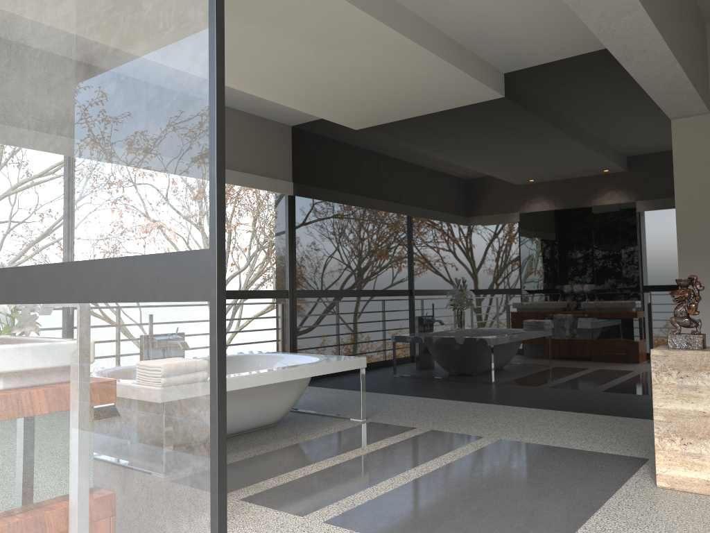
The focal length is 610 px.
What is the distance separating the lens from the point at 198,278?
111 centimetres

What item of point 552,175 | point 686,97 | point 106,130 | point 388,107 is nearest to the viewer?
point 106,130

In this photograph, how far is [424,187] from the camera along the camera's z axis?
608 centimetres

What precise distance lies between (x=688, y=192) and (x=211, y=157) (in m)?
4.55

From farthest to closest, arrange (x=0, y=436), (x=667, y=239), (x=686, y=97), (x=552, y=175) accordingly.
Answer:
(x=552, y=175) → (x=667, y=239) → (x=686, y=97) → (x=0, y=436)

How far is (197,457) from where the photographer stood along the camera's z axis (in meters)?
2.06

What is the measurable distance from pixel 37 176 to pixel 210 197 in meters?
10.4

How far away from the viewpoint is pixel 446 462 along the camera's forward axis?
3657 millimetres

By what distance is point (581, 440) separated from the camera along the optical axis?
13.6ft

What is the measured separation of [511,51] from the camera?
511cm

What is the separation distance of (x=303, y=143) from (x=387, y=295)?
2096mm

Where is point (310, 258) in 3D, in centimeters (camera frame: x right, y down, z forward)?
(-50, -2, 695)

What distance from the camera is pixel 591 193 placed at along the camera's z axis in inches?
201

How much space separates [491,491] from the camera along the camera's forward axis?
311 cm

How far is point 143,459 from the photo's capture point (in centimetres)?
201

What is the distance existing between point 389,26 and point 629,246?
257 cm

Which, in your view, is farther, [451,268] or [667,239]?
[451,268]

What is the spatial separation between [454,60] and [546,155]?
121 centimetres

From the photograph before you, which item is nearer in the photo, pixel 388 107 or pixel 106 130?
pixel 106 130

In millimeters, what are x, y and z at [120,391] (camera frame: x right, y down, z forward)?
(-859, 481, 2251)

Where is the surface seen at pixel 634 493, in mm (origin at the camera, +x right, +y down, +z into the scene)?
(1378, 1149, 3029)

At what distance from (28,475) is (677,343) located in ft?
10.1
